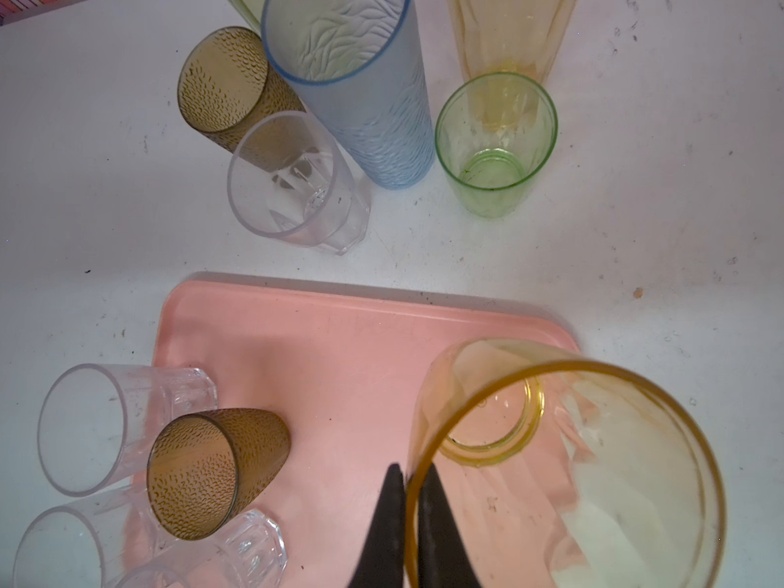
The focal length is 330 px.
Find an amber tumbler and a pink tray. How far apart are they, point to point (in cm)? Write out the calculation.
Amber tumbler: pixel (247, 454), depth ≈ 21.9 cm
Pink tray: pixel (326, 360), depth ≈ 28.9 cm
Gap in the image plane ≈ 5.7 cm
Depth gap = 28.9 − 21.9 = 7.0 cm
Straight-line distance = √(gap in the image plane² + depth gap²) = √(5.7² + 7.0²) = 9.0 cm
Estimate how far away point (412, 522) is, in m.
0.077
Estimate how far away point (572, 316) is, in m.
0.251
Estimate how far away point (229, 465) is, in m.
0.278
